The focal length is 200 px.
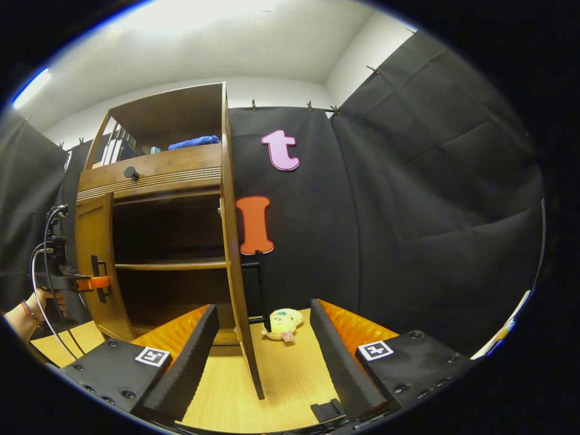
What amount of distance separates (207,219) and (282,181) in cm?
47.0

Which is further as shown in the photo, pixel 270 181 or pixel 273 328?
pixel 270 181

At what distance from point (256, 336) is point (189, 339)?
0.740 m

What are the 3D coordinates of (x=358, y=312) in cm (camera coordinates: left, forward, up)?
(-42.1, 94.6, -60.9)

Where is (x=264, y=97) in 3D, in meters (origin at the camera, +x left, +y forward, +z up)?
(0.227, 1.878, 1.623)

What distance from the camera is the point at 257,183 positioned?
3.322 ft

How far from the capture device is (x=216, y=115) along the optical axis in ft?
2.713

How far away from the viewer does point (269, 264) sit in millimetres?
969

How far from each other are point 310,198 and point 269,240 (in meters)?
0.338

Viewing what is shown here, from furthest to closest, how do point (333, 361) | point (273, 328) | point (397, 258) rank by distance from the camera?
point (397, 258) > point (273, 328) > point (333, 361)

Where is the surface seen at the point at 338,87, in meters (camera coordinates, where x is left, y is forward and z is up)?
(-0.736, 1.950, 1.931)

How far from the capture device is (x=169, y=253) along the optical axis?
28.48 inches

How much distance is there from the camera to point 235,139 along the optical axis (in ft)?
3.339

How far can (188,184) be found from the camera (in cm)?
46.9

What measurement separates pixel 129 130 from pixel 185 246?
836mm

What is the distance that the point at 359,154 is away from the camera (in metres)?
1.043

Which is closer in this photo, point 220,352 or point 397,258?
point 220,352

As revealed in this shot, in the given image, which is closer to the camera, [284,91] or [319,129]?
[319,129]

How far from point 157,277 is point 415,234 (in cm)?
118.9

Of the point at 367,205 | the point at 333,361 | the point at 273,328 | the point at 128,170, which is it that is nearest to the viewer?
the point at 333,361

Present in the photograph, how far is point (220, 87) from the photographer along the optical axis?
2.137ft

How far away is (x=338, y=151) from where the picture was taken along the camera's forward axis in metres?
1.138

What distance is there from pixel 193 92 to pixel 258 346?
1254 mm
